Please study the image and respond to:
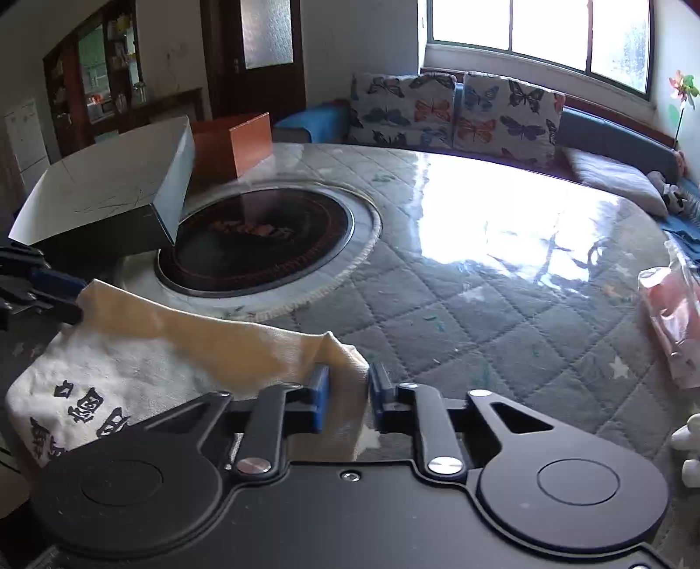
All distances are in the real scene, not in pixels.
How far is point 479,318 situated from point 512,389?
0.067 meters

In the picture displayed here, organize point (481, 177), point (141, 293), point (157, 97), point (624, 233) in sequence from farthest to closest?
point (157, 97), point (481, 177), point (624, 233), point (141, 293)

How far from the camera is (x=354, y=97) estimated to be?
168.5 cm

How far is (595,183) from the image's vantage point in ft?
3.868

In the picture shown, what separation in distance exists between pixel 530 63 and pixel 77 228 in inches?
111.11

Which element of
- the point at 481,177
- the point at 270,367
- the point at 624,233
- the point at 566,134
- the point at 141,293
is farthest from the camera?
the point at 566,134

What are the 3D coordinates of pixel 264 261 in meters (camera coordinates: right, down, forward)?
(-0.083, -0.027, 0.310)

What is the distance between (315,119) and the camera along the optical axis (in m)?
1.453

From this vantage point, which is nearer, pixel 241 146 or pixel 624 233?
pixel 624 233

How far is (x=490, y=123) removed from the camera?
4.993ft

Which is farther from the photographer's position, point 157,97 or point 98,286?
point 157,97

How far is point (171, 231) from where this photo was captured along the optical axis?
32.6 centimetres

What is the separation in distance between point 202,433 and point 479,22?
9.778 ft

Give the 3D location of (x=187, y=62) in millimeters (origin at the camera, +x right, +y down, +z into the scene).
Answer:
(-1333, -1869, 1957)

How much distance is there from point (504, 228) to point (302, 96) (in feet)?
7.073

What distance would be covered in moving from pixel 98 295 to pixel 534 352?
33.9 centimetres

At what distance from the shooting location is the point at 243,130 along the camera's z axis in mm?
475

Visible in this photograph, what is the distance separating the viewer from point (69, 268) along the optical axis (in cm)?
30.2

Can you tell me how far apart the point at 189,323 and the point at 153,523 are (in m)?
0.159

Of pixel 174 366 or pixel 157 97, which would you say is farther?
pixel 157 97

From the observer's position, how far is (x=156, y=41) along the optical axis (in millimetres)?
1844

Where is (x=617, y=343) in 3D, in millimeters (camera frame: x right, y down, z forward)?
(226, 45, 203)

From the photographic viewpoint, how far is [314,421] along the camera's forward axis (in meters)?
0.088
